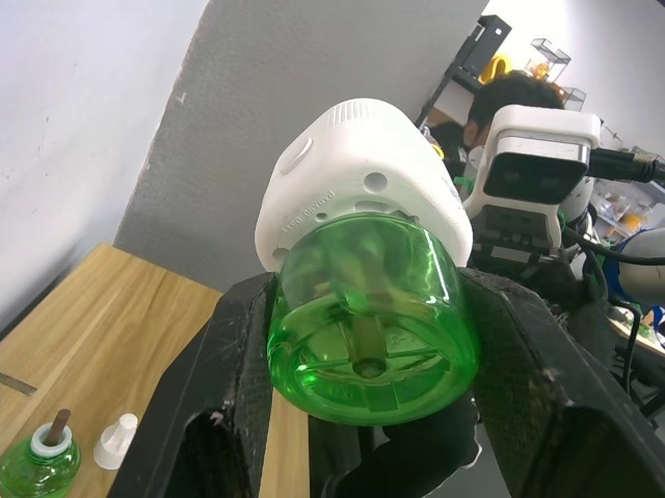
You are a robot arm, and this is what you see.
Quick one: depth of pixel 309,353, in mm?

82mm.

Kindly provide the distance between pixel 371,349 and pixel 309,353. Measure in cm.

1.3cm.

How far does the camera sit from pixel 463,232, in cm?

10.4cm.

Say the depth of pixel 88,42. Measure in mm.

301mm.

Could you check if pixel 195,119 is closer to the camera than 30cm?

No.

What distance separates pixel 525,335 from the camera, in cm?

6.5cm.

